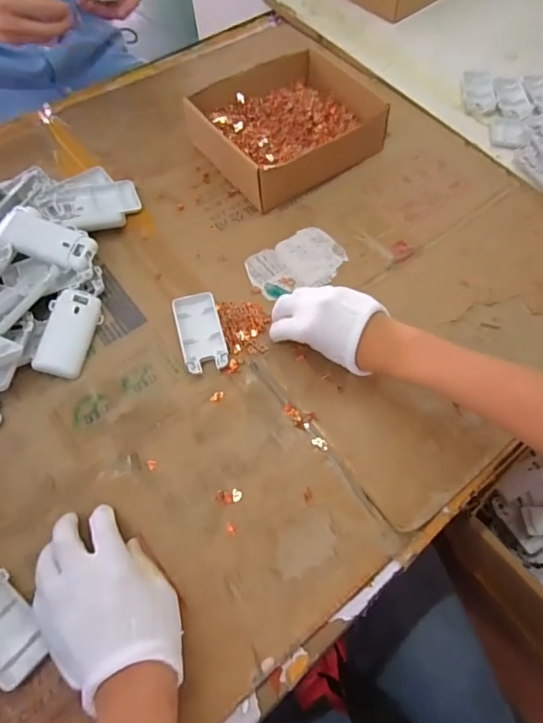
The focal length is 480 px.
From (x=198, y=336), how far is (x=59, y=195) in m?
0.255

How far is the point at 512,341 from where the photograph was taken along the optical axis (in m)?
0.527

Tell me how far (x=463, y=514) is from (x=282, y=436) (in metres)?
0.261

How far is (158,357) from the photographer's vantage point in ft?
1.713

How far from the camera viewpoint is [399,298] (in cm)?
54.7

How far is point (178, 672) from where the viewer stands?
0.364 m

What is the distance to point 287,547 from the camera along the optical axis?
43.4 centimetres

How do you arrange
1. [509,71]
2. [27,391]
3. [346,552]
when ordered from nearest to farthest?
[346,552]
[27,391]
[509,71]

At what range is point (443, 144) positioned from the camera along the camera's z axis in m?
0.648

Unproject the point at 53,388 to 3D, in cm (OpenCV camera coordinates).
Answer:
(-21.8, 2.7, 50.4)

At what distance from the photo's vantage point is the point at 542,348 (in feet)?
1.714

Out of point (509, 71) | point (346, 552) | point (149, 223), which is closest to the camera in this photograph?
point (346, 552)

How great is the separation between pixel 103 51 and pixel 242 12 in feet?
1.329

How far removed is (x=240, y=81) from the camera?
0.656 meters

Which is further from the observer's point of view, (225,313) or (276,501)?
(225,313)

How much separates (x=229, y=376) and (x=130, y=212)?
0.259 m

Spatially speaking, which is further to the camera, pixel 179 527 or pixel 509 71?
pixel 509 71

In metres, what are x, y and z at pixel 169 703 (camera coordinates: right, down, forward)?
(-0.070, 0.239, 0.348)

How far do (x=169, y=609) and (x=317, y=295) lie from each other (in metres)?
0.293

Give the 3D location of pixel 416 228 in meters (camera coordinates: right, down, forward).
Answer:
(0.183, -0.168, 0.589)

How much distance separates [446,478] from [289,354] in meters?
0.200

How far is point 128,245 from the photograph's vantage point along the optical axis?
0.589m

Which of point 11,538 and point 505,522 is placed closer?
point 11,538
